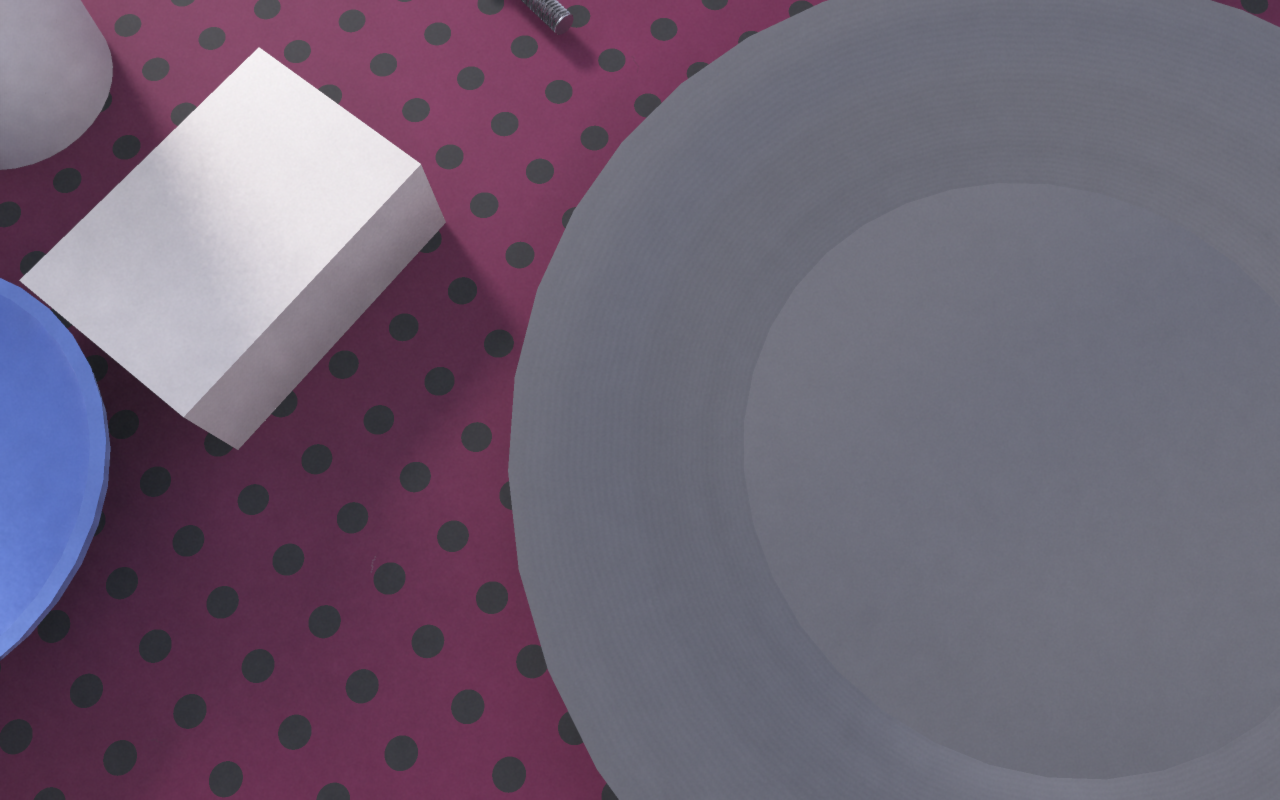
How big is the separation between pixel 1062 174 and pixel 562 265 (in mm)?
116

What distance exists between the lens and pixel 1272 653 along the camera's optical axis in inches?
7.68

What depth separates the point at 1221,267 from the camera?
21.9cm

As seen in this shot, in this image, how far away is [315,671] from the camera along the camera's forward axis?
20.0 centimetres

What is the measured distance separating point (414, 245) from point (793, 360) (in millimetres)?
88

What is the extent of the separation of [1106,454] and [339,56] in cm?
19.9

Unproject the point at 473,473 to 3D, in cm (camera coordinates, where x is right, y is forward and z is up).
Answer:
(-3.6, 21.1, -1.6)

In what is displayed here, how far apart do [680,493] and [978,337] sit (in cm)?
7.4

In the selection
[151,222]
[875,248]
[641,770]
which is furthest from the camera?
[875,248]

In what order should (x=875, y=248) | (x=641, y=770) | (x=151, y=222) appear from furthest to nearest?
(x=875, y=248) > (x=151, y=222) > (x=641, y=770)

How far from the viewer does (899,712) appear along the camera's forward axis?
19.3 centimetres

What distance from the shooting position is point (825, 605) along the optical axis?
7.82 inches

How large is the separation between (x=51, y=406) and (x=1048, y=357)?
213 mm

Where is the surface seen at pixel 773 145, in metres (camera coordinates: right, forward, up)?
(0.030, 0.220, 0.056)

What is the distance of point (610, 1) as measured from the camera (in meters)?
0.246

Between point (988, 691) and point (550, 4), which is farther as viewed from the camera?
point (550, 4)

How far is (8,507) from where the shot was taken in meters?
0.206

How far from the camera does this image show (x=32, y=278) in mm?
197

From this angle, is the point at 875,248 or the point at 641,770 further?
the point at 875,248

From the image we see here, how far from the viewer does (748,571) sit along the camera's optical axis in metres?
0.199

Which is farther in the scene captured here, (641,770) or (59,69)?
(59,69)

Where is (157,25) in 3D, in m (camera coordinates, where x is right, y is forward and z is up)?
(-0.119, 0.245, 0.093)

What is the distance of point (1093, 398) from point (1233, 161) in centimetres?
6.4
